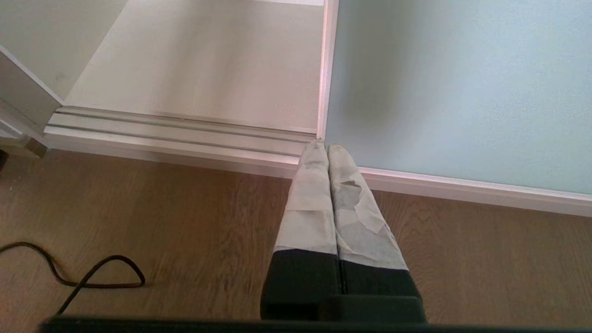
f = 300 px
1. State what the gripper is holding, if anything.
The gripper doesn't appear to be holding anything; its tape-wrapped fingers are closed together.
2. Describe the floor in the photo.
The floor is brown with a wood-grain look.
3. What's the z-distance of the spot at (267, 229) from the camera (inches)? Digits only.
27.1
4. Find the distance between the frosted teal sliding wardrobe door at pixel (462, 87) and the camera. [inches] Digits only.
16.6
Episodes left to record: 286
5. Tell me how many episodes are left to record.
There are 286 episodes left to record.
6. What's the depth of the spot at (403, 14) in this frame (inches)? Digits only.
13.2
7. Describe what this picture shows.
A gripper with black fingers wrapped in pale tape at the tips points toward the edge of a pale blue-grey sliding panel on a white-framed cabinet, with a black cable lying on the brown wood-look floor to the left.
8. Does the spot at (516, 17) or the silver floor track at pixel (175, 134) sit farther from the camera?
silver floor track at pixel (175, 134)
